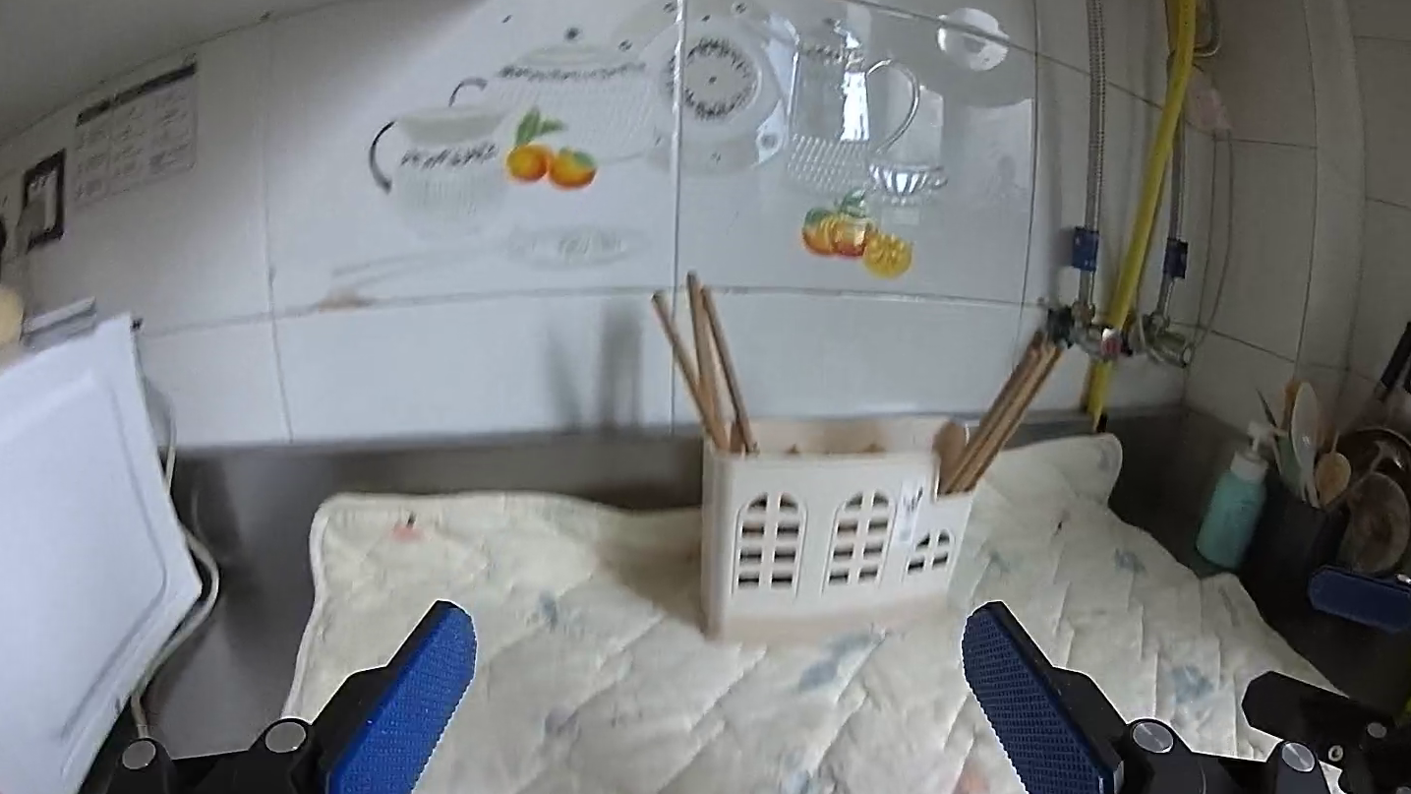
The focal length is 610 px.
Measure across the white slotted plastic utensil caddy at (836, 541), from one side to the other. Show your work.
Physical span ≈ 14.8 cm
Edges: (834, 422), (839, 629)
Span in pixels = sqrt((839 - 834)^2 + (629 - 422)^2) = 207 px
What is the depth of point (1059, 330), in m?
0.53
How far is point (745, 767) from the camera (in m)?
0.30
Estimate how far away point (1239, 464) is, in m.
0.47
